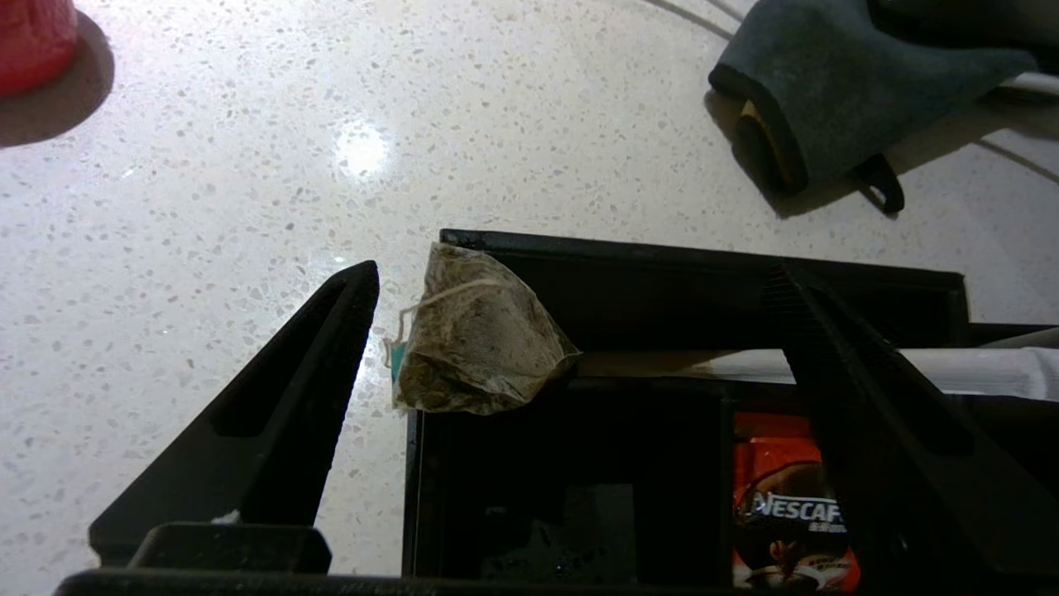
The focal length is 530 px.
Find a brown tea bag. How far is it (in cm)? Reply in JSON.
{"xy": [475, 343], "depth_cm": 11.8}
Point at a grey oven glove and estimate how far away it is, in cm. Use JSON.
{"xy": [828, 82], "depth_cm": 26.5}
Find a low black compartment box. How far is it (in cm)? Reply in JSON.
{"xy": [702, 273], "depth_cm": 14.9}
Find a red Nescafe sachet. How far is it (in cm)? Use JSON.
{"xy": [785, 504], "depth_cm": 17.2}
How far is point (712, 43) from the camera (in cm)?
31.1
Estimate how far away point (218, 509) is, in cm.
6.2
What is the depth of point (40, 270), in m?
0.206
